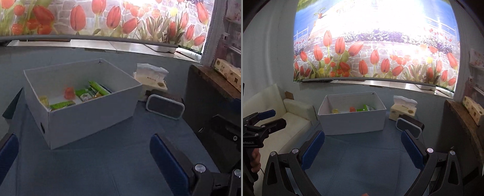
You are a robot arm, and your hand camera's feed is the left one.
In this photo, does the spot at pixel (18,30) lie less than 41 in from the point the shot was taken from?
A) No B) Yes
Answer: B)
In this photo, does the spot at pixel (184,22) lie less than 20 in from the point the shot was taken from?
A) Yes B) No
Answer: B)
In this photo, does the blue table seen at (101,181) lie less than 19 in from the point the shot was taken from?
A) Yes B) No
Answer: A)
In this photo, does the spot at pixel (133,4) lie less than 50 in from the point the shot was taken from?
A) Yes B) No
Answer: A)
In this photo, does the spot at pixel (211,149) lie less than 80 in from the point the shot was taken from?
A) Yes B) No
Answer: A)
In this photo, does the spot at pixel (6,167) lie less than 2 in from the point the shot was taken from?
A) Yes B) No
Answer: B)
